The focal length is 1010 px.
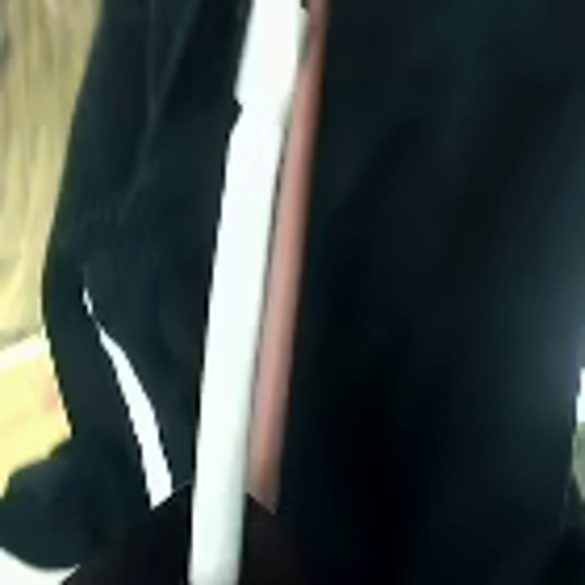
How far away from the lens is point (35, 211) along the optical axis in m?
0.498

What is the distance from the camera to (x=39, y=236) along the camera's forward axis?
49.1 centimetres

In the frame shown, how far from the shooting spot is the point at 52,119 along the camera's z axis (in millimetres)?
527

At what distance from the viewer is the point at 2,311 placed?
46.9cm

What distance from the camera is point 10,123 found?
1.723 ft

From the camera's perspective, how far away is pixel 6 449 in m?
0.432

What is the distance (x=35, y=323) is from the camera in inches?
18.33

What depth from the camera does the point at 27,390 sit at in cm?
44.8

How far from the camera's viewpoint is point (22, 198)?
502mm
